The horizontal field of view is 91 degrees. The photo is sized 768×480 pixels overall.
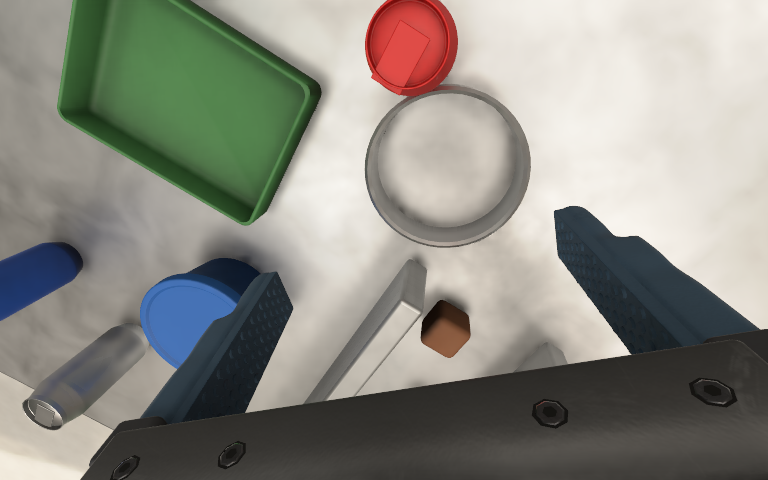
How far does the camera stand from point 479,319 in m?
0.304

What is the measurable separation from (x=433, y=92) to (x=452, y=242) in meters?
0.094

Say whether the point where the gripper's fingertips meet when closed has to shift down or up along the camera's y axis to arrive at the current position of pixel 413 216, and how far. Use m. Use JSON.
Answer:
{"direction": "up", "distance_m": 0.026}

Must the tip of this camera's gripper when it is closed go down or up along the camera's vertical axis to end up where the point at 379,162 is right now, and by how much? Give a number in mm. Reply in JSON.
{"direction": "up", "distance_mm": 63}

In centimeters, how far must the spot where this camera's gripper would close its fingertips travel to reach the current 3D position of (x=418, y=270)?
13.0

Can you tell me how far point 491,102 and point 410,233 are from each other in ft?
0.306

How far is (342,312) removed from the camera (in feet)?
1.057

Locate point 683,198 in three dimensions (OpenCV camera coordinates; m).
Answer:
(0.194, -0.027, 0.244)

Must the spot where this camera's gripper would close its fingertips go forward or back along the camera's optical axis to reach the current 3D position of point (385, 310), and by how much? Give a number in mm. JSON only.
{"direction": "forward", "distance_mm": 107}

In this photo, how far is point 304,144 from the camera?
267mm

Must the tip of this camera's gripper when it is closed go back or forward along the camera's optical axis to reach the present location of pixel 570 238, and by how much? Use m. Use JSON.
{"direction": "back", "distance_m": 0.029}

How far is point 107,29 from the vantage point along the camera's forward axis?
25.1 centimetres

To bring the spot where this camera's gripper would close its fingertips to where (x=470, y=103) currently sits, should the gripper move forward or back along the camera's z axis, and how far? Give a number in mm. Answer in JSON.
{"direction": "forward", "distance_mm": 84}

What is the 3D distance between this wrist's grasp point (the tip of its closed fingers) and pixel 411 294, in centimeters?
10.0

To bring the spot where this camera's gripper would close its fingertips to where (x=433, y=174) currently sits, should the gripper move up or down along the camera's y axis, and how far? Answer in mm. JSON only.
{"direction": "up", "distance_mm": 54}

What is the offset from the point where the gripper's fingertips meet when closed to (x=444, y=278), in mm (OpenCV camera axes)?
(36, 21, 142)

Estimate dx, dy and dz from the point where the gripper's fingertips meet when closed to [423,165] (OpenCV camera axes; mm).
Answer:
(16, -60, 104)

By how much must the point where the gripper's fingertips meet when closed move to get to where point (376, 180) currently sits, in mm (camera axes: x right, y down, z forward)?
(-16, -49, 101)

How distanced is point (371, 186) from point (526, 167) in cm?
9.4

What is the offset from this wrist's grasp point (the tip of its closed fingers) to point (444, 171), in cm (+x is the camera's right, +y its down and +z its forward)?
(3.0, -5.6, 10.4)
